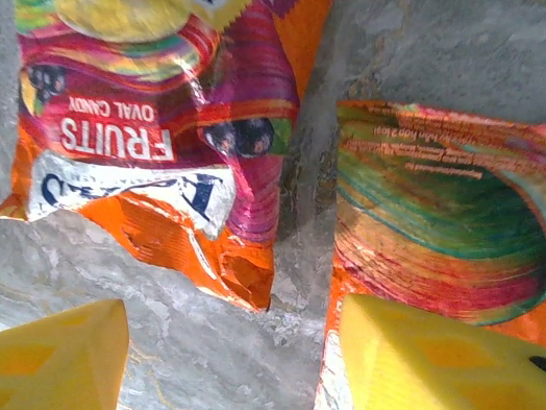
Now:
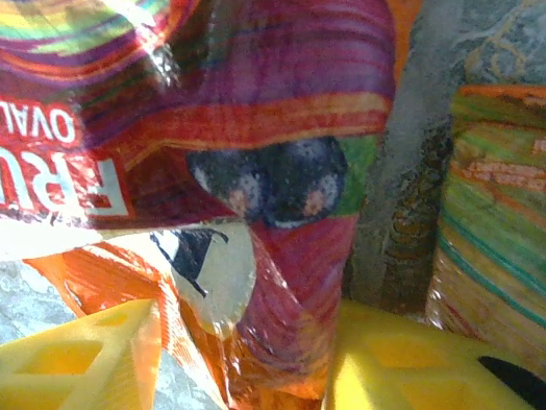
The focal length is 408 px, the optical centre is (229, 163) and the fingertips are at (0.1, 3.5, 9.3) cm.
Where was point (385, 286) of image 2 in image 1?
[315, 221]
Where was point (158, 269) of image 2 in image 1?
[181, 213]
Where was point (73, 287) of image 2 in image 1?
[126, 229]
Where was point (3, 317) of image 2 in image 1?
[69, 264]
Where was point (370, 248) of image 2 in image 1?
[306, 198]
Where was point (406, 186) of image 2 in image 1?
[324, 159]
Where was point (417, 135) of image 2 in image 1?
[327, 130]
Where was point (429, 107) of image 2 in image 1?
[332, 115]
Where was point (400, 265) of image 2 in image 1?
[323, 207]
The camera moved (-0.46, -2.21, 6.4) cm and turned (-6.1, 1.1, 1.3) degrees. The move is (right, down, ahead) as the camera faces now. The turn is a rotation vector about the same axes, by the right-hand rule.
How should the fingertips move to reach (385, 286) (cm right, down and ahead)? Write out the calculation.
Same point in image 1: (315, 221)
Lens distortion: small
With the camera's turn undone = (315, 221) rotated by (6.1, -1.1, -1.3) degrees = (307, 175)
Shift in y = 175 - 286 = -111 px
Pixels from centre = 175 - 163 = 12 px
Depth = (focal length · move down - pixels from centre · move ahead) / shift = (408 · (-2.21) - 12 · 6.4) / (-111) = (-901.68 - 76.8) / (-111) = -978.48 / (-111) = 8.8 cm
Right of the camera = (x - centre x) · depth / focal length = (385 - 229) · 8.8 / 408 = 3.4 cm
Down from the camera = (y - centre y) · depth / focal length = (286 - 163) · 8.8 / 408 = 2.7 cm
Offset = (right, down, depth) - fingertips = (3.4, 2.7, 8.8) - (0.1, 3.5, 9.3) = (3.3, -0.8, -0.5) cm
Between the fingers? maybe
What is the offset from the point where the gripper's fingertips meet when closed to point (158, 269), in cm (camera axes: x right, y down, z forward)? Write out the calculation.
Same point in image 1: (181, 213)
Lens distortion: small
With the camera's turn undone = (181, 213) rotated by (6.1, -1.1, -1.3) degrees = (174, 171)
Shift in y = 171 - 269 = -98 px
Pixels from centre = 171 - 163 = 8 px
Depth = (focal length · move down - pixels from centre · move ahead) / shift = (408 · (-2.21) - 8 · 6.4) / (-98) = (-901.68 - 51.2) / (-98) = -952.88 / (-98) = 9.7 cm
Right of the camera = (x - centre x) · depth / focal length = (158 - 229) · 9.7 / 408 = -1.7 cm
Down from the camera = (y - centre y) · depth / focal length = (269 - 163) · 9.7 / 408 = 2.5 cm
Offset = (right, down, depth) - fingertips = (-1.7, 2.5, 9.7) - (0.1, 3.5, 9.3) = (-1.8, -1.0, 0.4) cm
Between the fingers? maybe
